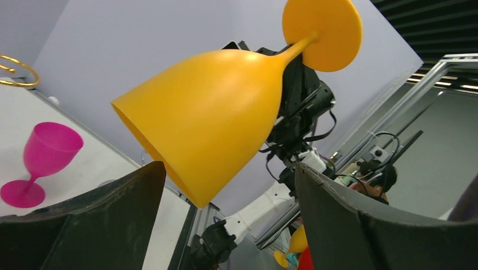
How much do the fingers need to go left or right to get in line with the bowl at x=214, y=112?
Left by 0.7 centimeters

Compute the distance along the gripper's forward axis from the finger tips to the bowl at x=214, y=112.
0.8 centimeters

